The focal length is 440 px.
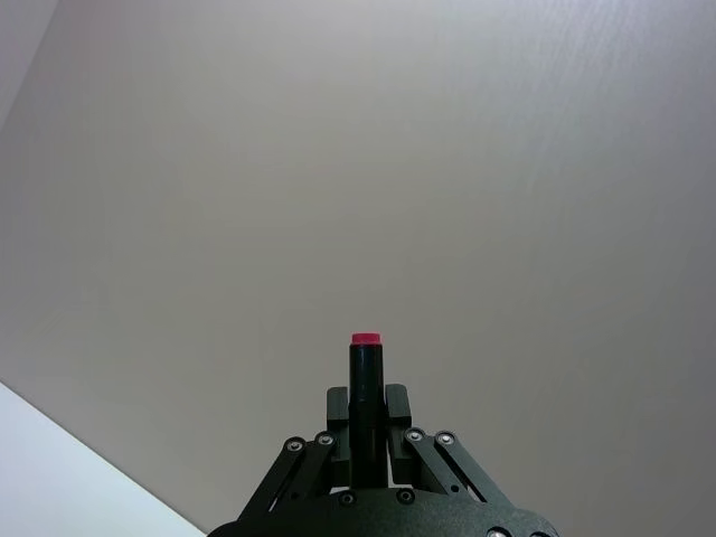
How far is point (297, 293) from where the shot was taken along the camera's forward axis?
44.7 centimetres

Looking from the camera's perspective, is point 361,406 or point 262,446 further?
point 262,446

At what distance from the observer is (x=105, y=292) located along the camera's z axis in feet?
1.746

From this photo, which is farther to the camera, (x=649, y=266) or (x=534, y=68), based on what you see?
(x=534, y=68)

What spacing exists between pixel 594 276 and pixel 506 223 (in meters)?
0.084

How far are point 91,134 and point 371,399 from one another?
61.8 centimetres

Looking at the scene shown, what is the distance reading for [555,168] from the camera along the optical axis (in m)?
0.384

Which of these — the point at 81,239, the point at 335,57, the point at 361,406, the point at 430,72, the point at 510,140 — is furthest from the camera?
the point at 81,239

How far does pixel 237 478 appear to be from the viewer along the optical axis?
431 millimetres

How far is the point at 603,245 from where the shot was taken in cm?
35.9

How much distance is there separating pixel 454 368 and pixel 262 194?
27.3cm

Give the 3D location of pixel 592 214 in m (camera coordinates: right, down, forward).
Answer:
(0.198, -0.046, 0.367)

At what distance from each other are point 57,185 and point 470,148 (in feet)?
1.802

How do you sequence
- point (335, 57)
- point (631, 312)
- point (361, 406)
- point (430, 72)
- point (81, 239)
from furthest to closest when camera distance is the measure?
point (81, 239), point (335, 57), point (430, 72), point (631, 312), point (361, 406)

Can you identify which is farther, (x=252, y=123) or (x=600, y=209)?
(x=252, y=123)

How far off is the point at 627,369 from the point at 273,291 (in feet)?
1.055

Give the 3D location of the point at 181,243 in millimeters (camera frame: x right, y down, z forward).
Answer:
(-201, -30, 508)

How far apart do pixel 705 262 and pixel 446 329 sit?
0.664 ft

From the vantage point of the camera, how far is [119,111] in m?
0.584

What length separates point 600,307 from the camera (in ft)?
1.151

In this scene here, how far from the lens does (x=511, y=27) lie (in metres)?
0.424

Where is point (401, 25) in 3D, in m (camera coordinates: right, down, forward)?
(0.049, -0.259, 0.465)

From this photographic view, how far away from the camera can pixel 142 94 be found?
574 millimetres
